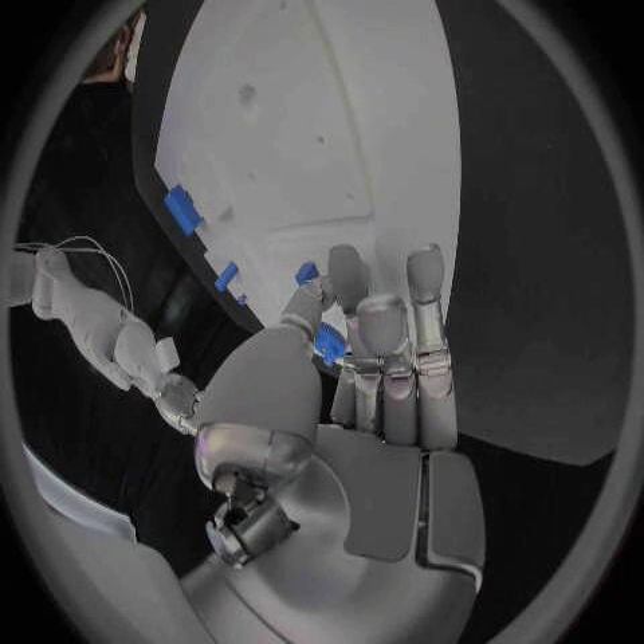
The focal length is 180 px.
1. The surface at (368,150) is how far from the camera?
0.077m
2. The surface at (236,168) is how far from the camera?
0.120m
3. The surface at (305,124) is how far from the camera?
0.075m
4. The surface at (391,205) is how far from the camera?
0.092m
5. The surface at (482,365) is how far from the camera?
0.132m
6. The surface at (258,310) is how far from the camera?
0.358m
